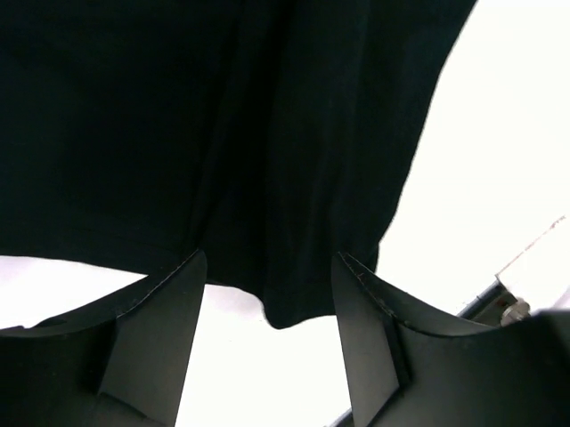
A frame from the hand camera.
Query: So how far away from us is the black t-shirt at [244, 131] in this picture?
A: 3.7 in B: 10.8 in C: 6.3 in
Result: C: 6.3 in
Query: What's the sideways correction so the jaws line up with the black t-shirt (inches)?
Result: left by 0.5 in
